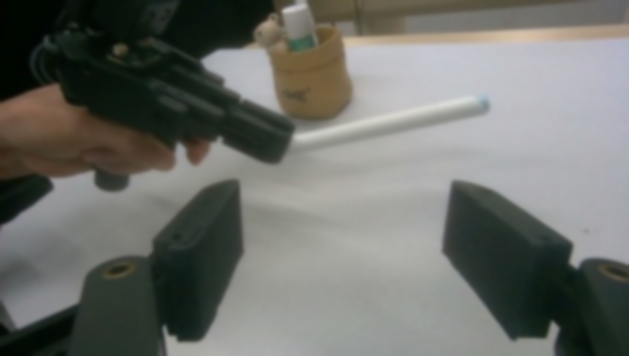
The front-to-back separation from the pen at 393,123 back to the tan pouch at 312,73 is twelve centimetres.
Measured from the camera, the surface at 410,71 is thirty-nine centimetres away.
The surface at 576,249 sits seventeen centimetres from the camera.
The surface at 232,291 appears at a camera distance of twenty-one centimetres.
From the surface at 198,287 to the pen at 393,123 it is sixteen centimetres.
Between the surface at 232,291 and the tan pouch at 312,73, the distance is twenty-one centimetres.
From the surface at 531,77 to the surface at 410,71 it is thirteen centimetres.
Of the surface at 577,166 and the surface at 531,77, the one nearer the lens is the surface at 577,166.
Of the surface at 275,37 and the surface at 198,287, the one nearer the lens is the surface at 198,287.
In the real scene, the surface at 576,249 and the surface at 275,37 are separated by twenty-nine centimetres, point to point.
